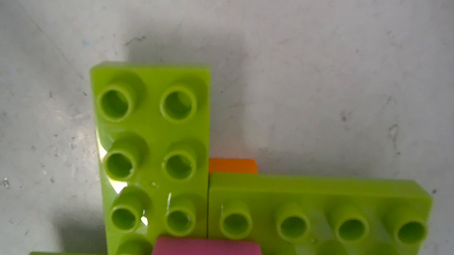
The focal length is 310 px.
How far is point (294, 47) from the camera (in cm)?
9.5
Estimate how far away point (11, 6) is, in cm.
9.4
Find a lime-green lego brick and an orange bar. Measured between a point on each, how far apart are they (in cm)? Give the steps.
Lime-green lego brick: pixel (338, 231), depth ≈ 8.7 cm
Orange bar: pixel (220, 165), depth ≈ 10.3 cm
Gap in the image plane ≈ 3.6 cm
Depth gap = 10.3 - 8.7 = 1.6 cm
Straight-line distance = √(gap in the image plane² + depth gap²) = √(3.6² + 1.6²) = 3.9 cm
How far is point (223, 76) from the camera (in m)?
0.099
